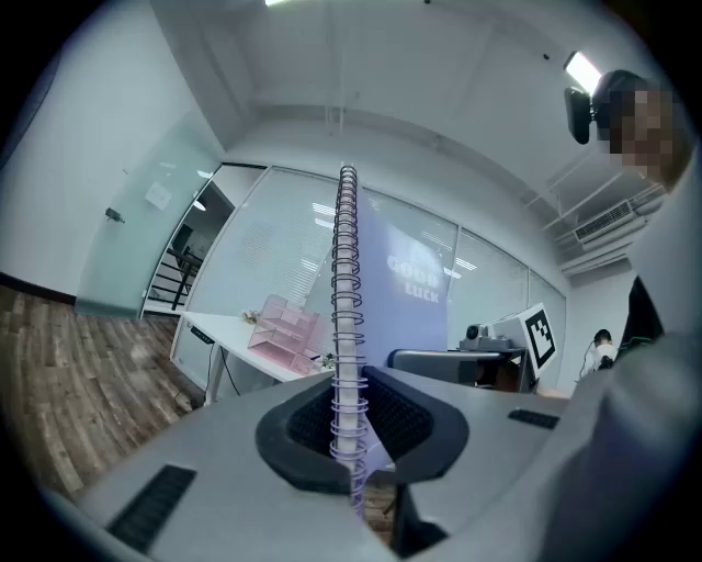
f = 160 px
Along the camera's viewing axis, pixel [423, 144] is 1.73 m out.
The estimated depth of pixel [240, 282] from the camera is 1.25 m.
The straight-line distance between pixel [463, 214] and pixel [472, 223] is 0.13 m.
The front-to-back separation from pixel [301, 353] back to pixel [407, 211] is 0.77 m.
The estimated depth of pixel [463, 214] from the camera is 1.50 m.
